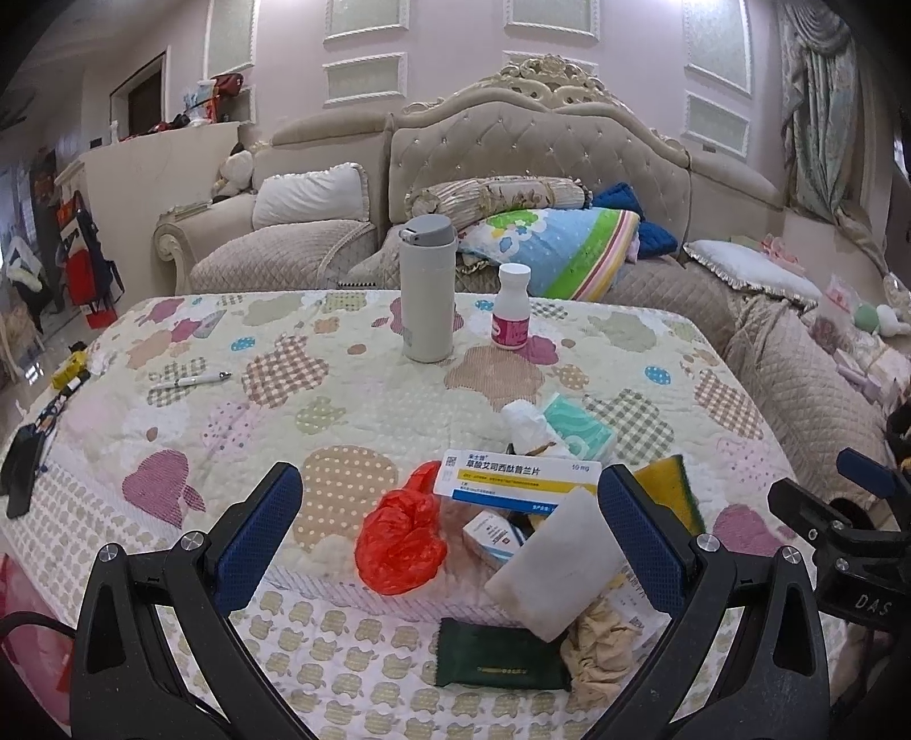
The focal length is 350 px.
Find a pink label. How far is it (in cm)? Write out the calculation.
Pixel: (511, 335)
Endpoints: (491, 330), (527, 334)
Size in pixels = sqrt((527 - 491)^2 + (334 - 330)^2) = 36 px
Actual size ≈ 4.8 cm
Depth = focal length * actual size / size in pixels = 350 * 4.8 / 36 = 46.7 cm
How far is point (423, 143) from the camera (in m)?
1.35
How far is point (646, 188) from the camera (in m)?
1.26
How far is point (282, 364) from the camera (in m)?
0.43
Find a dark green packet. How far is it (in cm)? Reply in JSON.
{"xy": [472, 653], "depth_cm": 17.0}
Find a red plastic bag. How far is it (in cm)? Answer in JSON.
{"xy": [399, 551], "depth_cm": 19.9}
